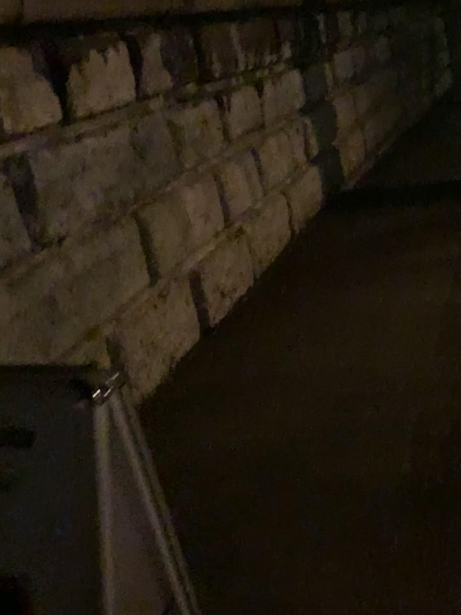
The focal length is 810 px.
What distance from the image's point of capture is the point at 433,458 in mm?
3029

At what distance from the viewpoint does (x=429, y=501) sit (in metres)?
2.75

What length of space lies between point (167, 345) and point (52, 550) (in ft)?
10.6

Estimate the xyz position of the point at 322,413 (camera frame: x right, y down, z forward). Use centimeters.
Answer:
(41, 46, 355)

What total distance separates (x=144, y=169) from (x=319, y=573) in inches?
95.7

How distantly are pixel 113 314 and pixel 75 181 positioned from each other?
0.62m

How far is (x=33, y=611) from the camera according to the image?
3.40 feet

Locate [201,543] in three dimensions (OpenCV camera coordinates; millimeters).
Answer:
(-96, 779, 2687)

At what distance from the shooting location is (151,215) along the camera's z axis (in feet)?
13.9

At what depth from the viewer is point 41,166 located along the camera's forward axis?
11.0 ft

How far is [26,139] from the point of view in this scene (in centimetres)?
326

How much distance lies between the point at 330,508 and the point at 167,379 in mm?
1532

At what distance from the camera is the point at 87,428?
102 cm

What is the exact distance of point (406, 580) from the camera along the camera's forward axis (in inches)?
92.8

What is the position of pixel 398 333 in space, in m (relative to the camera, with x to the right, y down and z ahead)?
(0.90, 0.14, 4.33)

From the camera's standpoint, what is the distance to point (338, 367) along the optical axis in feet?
13.2
